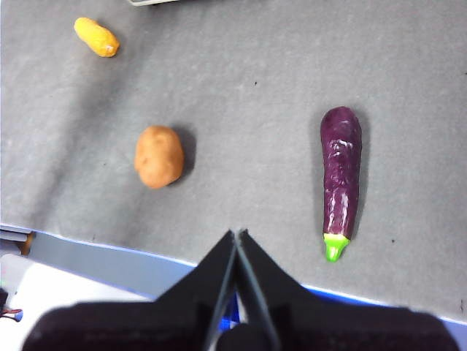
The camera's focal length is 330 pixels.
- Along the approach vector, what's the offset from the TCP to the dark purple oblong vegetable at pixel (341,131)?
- 22.7cm.
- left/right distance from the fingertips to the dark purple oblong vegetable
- Right 10.8cm.
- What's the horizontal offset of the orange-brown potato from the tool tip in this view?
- Left 10.3cm.
